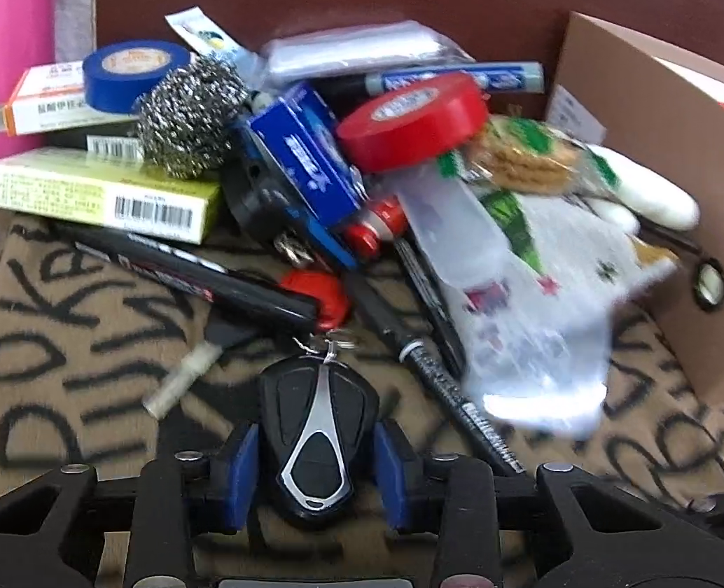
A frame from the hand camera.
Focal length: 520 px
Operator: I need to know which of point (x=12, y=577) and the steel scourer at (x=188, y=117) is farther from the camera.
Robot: That would be the steel scourer at (x=188, y=117).
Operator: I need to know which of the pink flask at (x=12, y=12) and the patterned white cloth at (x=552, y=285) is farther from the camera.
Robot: That would be the pink flask.
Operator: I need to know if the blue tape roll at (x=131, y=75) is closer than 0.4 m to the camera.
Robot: Yes.
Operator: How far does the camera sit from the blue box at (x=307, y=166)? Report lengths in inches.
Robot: That's 8.2 in.
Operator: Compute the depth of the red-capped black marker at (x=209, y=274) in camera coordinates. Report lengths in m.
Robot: Approximately 0.203 m.
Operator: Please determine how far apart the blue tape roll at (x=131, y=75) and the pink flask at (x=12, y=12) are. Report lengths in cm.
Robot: It's about 15.2 cm.
